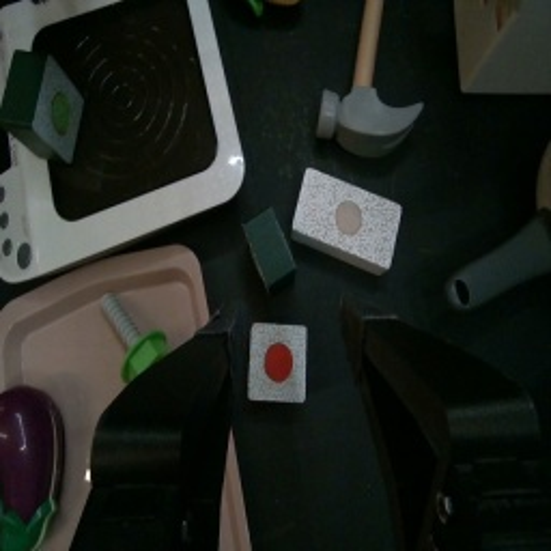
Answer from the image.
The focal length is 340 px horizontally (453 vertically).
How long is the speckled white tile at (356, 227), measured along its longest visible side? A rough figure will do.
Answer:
0.06 meters
